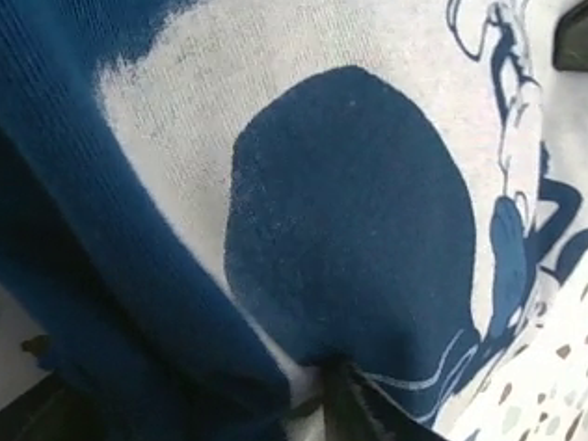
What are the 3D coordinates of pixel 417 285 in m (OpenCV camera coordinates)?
(0.023, 0.012, 0.137)

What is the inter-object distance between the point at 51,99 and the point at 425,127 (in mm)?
68

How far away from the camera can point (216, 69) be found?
4.14 inches

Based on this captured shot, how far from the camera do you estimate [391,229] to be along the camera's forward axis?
13.0cm

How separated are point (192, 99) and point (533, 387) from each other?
279 millimetres

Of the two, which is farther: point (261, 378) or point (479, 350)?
point (479, 350)

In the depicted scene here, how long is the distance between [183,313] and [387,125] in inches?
1.85

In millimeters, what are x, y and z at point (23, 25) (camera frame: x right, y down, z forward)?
(-33, -23, 86)

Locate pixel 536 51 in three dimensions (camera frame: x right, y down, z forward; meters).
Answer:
(0.066, -0.046, 0.203)

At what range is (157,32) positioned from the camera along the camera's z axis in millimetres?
98

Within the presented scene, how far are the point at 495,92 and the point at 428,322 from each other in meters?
0.05

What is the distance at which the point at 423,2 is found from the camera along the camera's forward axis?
13.2 cm

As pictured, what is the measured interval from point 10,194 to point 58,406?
0.110ft

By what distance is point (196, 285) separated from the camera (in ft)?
0.37

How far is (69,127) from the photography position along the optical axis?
93mm

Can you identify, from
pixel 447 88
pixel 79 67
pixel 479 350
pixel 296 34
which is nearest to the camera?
pixel 79 67

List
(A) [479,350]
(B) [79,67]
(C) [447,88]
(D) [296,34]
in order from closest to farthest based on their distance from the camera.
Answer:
(B) [79,67] < (D) [296,34] < (C) [447,88] < (A) [479,350]

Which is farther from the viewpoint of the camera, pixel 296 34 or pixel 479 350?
pixel 479 350

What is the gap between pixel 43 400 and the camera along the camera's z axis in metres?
0.11

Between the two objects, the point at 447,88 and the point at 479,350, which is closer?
the point at 447,88

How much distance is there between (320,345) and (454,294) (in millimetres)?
31

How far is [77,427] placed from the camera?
11.7 cm

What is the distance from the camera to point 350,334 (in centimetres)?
13.5
